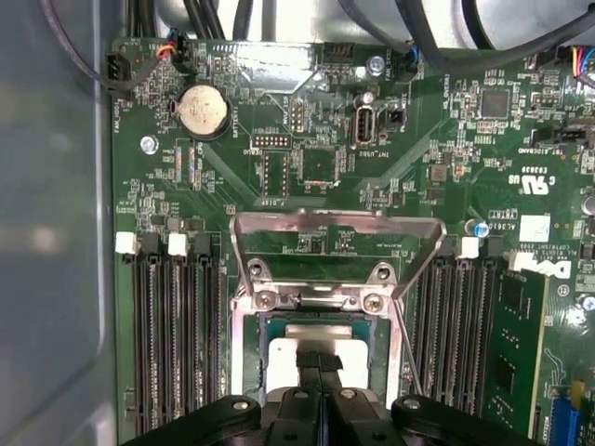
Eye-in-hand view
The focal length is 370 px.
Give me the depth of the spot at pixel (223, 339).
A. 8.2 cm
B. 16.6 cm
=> B
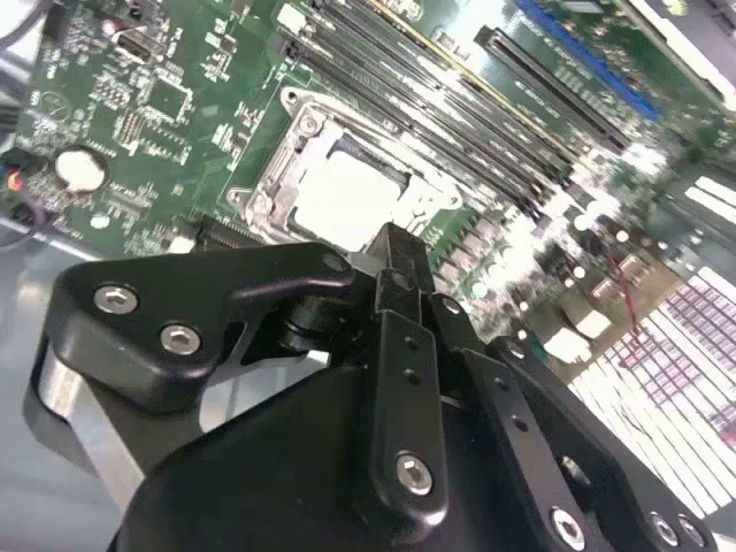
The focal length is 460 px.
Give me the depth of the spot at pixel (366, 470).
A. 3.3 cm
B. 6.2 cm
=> B
